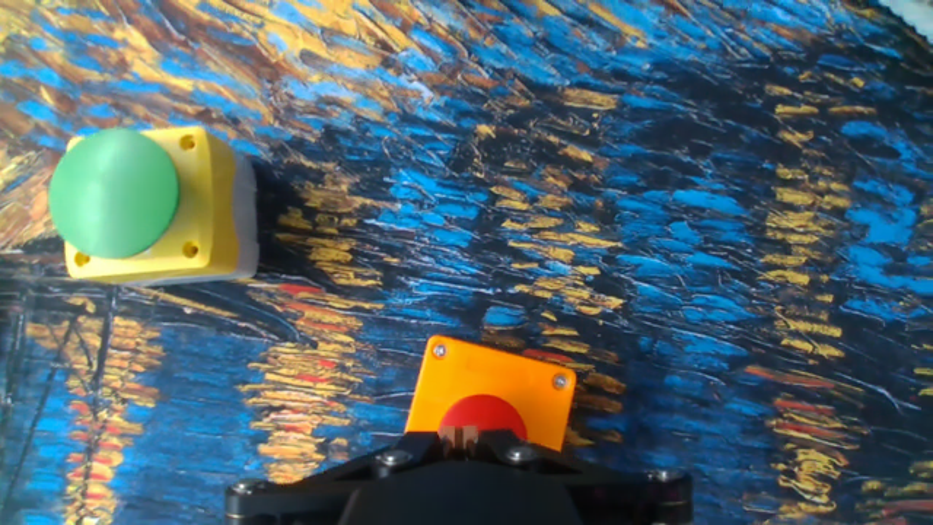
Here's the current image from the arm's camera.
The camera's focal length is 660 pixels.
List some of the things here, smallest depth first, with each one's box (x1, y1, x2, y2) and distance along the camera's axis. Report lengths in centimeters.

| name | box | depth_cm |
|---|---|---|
| yellow box with green button | [50, 127, 258, 286] | 29.9 |
| orange box with red button | [405, 335, 576, 451] | 30.5 |

